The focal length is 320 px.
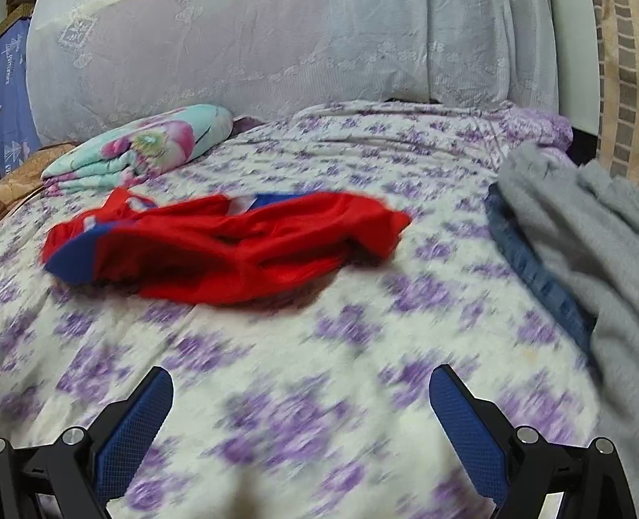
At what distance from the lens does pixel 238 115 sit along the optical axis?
0.921 metres

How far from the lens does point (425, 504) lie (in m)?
0.119

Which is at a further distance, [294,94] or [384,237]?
[294,94]

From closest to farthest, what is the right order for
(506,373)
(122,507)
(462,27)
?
(122,507)
(506,373)
(462,27)

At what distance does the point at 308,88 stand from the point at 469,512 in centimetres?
96.4

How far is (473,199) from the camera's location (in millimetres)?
491

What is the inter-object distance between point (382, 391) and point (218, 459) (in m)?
0.108

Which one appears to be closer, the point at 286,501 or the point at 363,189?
the point at 286,501

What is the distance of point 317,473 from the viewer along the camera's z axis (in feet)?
0.452

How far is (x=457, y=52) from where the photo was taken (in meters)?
0.691

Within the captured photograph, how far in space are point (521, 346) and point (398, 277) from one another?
0.440 ft

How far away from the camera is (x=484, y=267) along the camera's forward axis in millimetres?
313

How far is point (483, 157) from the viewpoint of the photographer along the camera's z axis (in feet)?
2.243

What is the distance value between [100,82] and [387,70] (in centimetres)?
97.2

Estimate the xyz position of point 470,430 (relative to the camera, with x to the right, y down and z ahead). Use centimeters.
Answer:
(4.5, 4.9, 7.6)

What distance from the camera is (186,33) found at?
29.91 inches

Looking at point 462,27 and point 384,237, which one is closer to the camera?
point 384,237

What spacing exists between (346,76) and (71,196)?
0.782 m

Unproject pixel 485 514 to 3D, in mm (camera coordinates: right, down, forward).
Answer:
(89, 128, 107)

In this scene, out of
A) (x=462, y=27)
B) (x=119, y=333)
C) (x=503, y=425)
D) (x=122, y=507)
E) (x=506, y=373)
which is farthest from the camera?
(x=462, y=27)

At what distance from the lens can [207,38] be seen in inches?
30.52

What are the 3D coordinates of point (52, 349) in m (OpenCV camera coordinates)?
(-0.241, 0.078, 0.205)

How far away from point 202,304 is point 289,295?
76 millimetres
